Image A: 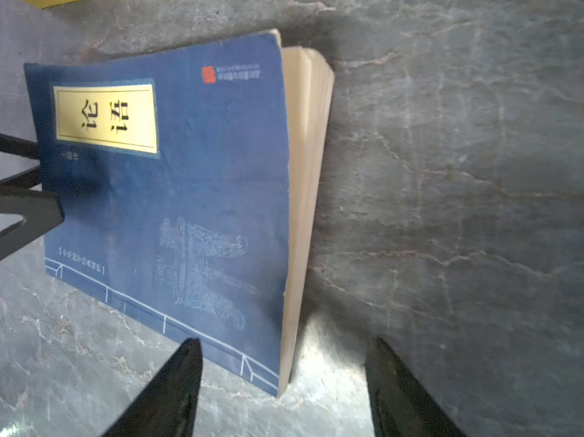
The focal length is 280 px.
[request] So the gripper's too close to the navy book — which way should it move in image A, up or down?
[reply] Down.
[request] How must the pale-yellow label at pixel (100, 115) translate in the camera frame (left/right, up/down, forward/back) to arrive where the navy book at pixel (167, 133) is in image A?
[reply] 4 centimetres right, then 1 centimetre down, then 2 centimetres back.
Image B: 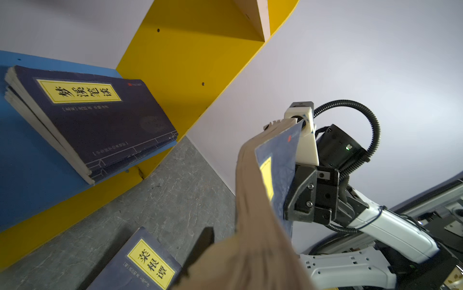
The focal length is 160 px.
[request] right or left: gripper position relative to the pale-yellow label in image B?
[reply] Right.
